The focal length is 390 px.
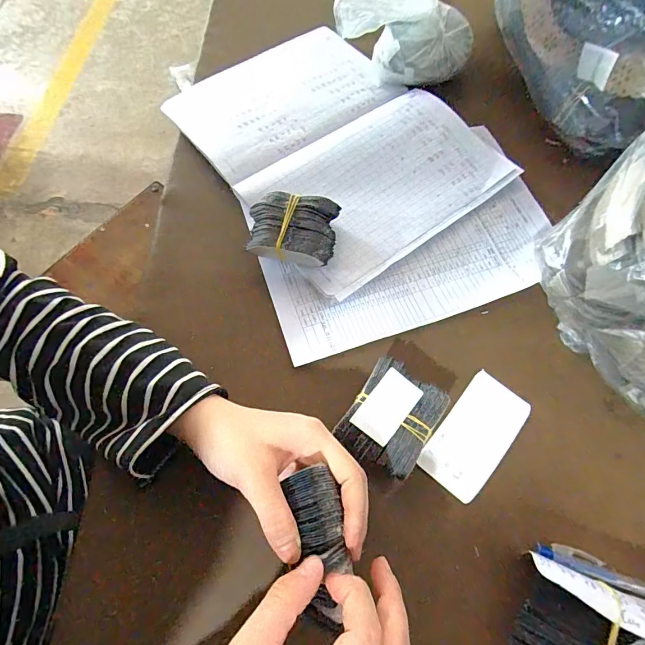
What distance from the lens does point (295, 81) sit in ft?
1.55

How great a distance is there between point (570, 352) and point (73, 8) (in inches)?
80.20

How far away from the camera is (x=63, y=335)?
30.5cm

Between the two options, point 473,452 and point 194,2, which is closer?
point 473,452

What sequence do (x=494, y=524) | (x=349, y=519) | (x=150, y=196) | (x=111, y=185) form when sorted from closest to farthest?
(x=349, y=519), (x=494, y=524), (x=150, y=196), (x=111, y=185)

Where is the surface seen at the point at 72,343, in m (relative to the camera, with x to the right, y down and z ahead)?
(-0.189, 0.016, 0.297)

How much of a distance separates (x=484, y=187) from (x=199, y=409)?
0.35m

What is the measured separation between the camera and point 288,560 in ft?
0.74

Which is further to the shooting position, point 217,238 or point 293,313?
point 217,238

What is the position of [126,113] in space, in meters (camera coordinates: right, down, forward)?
(-0.707, -0.755, 1.413)

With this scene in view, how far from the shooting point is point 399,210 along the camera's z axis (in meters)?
0.40

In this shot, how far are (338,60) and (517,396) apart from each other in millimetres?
441

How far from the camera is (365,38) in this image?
48.3cm

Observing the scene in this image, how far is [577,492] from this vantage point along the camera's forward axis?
30.8 cm

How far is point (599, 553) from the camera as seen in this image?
0.29 metres

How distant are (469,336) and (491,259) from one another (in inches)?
3.48

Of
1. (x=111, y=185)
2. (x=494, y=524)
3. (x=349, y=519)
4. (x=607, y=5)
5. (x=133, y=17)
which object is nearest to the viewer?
(x=349, y=519)

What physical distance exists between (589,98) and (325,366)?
366 mm

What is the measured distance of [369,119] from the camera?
0.44 metres

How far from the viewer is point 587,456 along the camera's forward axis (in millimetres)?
318

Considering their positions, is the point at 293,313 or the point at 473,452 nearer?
the point at 473,452

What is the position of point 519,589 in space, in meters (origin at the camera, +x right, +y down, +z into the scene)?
(0.136, 0.184, 0.270)

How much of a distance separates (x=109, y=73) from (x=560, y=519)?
1.86 meters
